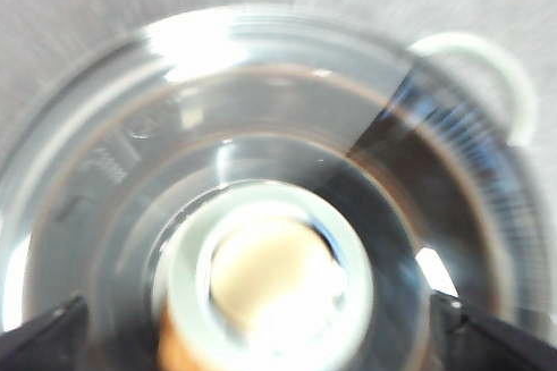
Question: Find the left/right offset of the knob at x=269, y=284 relative to the tips of the gripper. I need it in mm. Tell me briefly.
Answer: About 3 mm right.

Question: How far is it, along the gripper's heading, from the fingertips to the knob at x=269, y=284? I need it in mm. Tell me briefly.
Answer: Roughly 24 mm.

